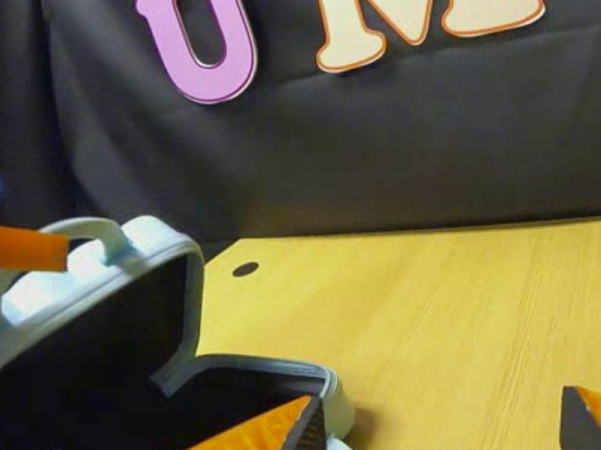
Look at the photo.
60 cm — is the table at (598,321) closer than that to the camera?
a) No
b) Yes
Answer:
b) Yes
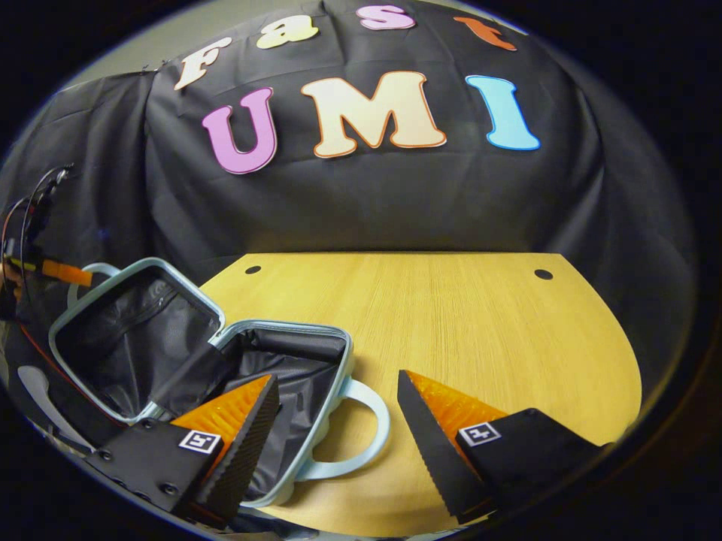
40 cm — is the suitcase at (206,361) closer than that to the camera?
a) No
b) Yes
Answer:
b) Yes
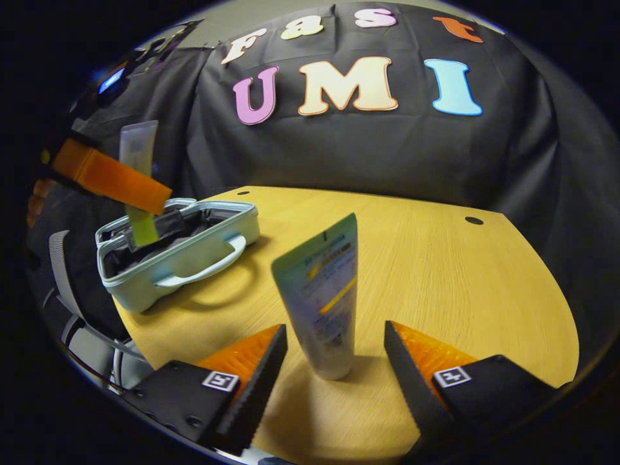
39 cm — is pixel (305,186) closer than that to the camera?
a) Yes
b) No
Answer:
b) No
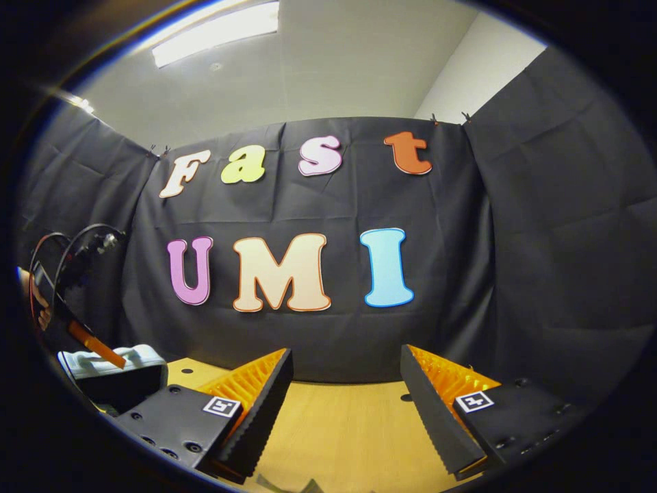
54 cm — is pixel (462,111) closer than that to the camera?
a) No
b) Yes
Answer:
a) No
